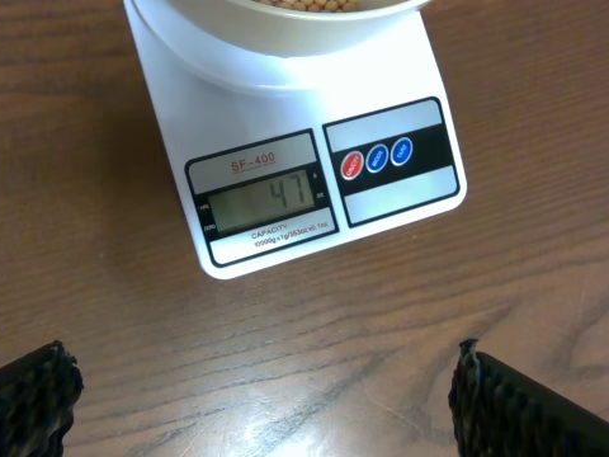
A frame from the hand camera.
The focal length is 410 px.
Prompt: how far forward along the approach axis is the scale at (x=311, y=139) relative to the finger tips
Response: 13.8 centimetres.

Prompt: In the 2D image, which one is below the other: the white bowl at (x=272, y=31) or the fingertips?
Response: The fingertips.

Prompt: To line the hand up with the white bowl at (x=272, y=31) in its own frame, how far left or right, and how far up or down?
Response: 0.2 centimetres to the right / 7.1 centimetres up.

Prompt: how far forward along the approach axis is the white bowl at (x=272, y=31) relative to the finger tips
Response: 8.5 centimetres.

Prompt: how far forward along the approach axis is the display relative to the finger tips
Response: 12.4 centimetres.

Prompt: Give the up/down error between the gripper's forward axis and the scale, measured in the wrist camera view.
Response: 2.1 centimetres up.

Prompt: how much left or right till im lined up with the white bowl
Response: 0.2 centimetres to the right.

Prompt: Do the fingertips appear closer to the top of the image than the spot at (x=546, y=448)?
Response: Yes.

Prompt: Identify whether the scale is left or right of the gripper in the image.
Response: Right.

